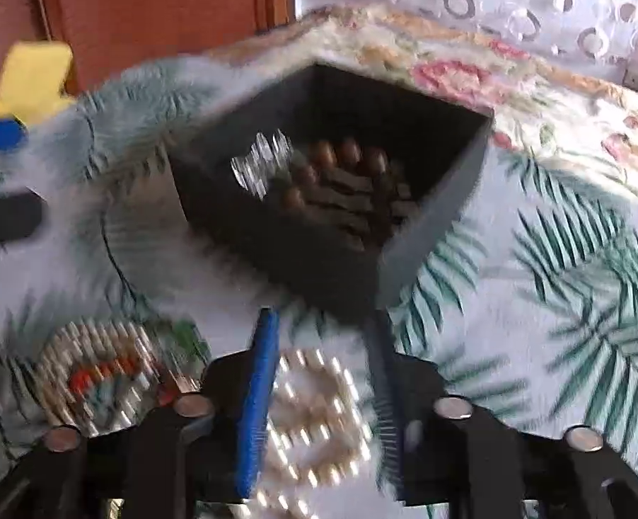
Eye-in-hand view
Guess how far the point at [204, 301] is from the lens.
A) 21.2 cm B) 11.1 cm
A)
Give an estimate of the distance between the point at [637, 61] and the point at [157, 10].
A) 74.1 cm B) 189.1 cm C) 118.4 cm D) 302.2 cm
B)
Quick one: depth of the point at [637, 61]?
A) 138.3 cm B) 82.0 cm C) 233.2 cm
A)
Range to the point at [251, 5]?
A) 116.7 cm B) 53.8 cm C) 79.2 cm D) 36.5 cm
A)
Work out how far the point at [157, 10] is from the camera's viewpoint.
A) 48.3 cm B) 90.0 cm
B)
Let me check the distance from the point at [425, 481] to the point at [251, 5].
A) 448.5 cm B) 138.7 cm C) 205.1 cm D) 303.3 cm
B)
